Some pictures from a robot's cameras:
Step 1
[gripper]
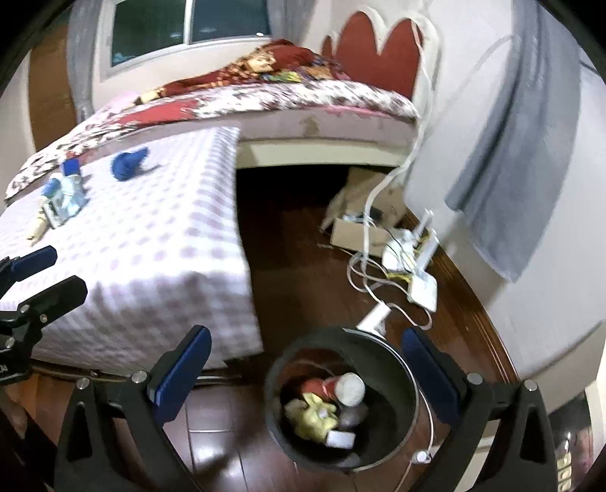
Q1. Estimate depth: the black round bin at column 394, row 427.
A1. 30.6 centimetres

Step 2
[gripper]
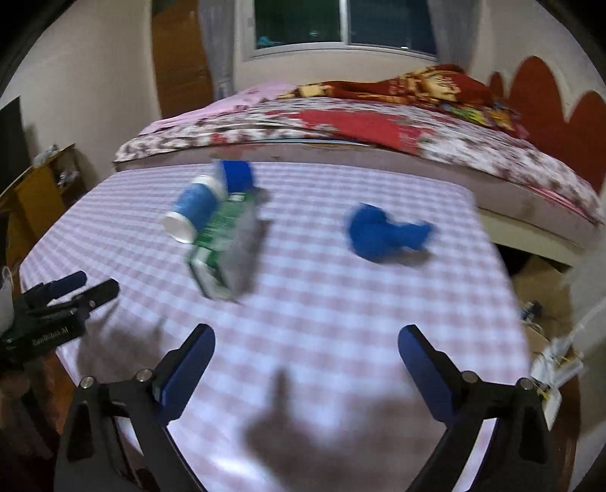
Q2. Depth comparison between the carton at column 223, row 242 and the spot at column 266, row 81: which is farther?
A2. the spot at column 266, row 81

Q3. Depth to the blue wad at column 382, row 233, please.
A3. 22.3 centimetres

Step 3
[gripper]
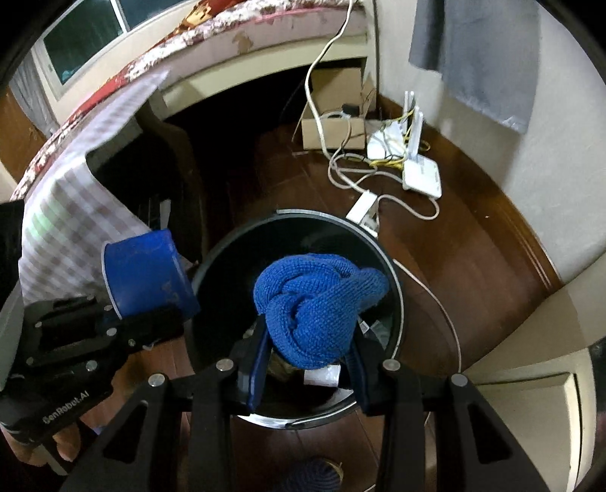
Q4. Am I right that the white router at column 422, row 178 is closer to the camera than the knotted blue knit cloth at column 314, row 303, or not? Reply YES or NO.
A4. NO

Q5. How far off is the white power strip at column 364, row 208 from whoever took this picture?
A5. 48.0 centimetres

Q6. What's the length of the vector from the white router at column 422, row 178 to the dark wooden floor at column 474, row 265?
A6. 26.1 centimetres

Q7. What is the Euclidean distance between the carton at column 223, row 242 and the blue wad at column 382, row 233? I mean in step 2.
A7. 15.5 centimetres

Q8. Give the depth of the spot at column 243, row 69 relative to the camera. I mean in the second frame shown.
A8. 147.4 centimetres

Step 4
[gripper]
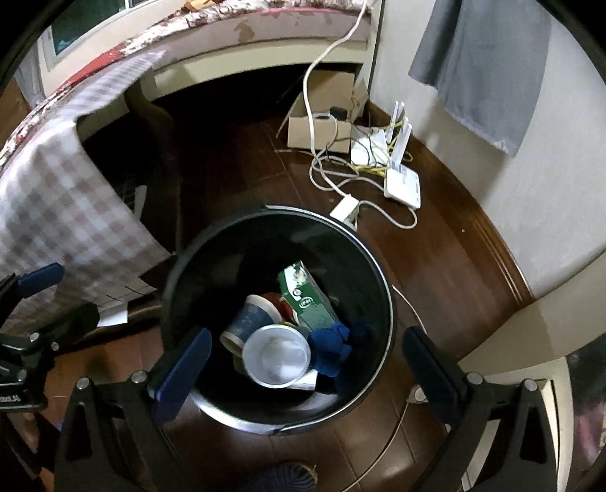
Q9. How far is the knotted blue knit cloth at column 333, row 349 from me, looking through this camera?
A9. 29.0 centimetres

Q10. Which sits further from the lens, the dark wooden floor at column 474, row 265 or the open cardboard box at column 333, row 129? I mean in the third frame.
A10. the open cardboard box

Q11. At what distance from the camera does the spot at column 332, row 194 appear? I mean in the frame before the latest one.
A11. 60.6 centimetres

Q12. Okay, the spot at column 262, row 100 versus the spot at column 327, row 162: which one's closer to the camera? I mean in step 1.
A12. the spot at column 262, row 100

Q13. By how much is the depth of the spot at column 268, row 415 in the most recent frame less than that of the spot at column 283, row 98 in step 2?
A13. 86.1 centimetres

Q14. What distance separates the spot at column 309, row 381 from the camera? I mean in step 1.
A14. 47.7 centimetres

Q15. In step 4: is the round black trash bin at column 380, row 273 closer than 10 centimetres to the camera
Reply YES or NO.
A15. NO

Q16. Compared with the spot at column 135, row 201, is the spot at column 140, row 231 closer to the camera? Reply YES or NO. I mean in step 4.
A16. YES

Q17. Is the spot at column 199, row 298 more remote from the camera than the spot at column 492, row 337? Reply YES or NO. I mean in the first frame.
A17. NO

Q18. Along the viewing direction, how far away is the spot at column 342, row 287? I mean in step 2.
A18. 22.7 centimetres

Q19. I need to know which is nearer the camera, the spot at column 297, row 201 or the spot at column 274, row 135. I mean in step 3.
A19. the spot at column 297, row 201

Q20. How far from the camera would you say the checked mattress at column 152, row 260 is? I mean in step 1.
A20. 18.7 centimetres

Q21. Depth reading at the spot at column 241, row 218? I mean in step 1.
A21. 95.5 centimetres

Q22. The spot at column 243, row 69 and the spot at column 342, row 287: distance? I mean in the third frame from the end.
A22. 218.7 centimetres

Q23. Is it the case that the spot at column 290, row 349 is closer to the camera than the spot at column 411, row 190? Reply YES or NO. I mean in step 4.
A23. YES

